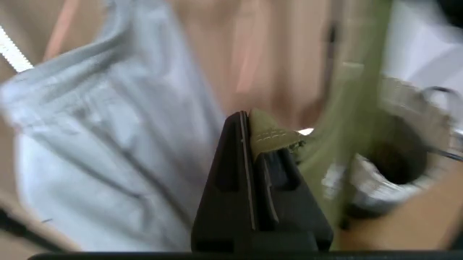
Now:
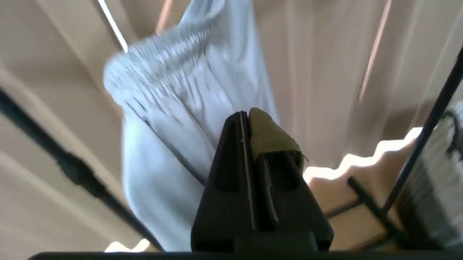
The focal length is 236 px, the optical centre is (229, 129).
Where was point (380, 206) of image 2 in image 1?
hidden
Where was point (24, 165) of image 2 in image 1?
out of view
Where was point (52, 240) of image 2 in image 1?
out of view
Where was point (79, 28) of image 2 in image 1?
out of view
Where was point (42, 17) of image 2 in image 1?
out of view
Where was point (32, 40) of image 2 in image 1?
out of view
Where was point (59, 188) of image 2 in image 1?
out of view
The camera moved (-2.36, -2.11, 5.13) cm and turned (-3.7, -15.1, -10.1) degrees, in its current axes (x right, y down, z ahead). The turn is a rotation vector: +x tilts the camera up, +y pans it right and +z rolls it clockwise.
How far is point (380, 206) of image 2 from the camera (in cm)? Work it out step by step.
Same point in image 1: hidden, so can't triangulate
Estimated depth ≈ 96.7 cm
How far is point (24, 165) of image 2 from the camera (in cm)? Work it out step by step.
Same point in image 1: out of view, so can't triangulate
Estimated depth ≈ 55.9 cm
